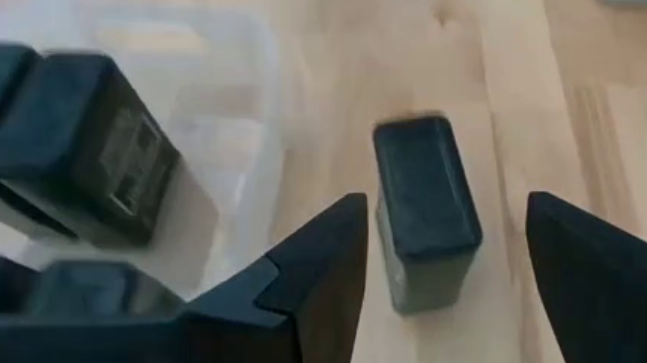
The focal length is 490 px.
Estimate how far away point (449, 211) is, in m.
0.171
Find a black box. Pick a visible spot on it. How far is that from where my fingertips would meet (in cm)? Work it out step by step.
Where the fingertips would meet: pixel (441, 220), depth ≈ 11.0 cm
Black box: pixel (80, 151), depth ≈ 18.2 cm
Ahead = object depth - fingertip depth = 18.2 - 11.0 = 7.2 cm
Right of the fingertips ≈ -12.9 cm
Down from the fingertips ≈ -1.3 cm
Straight-line distance = √(ahead² + right² + down²) = √(7.2² + (-12.9)² + (-1.3)²) = 14.8 cm
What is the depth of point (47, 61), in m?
0.196
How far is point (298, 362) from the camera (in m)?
0.065
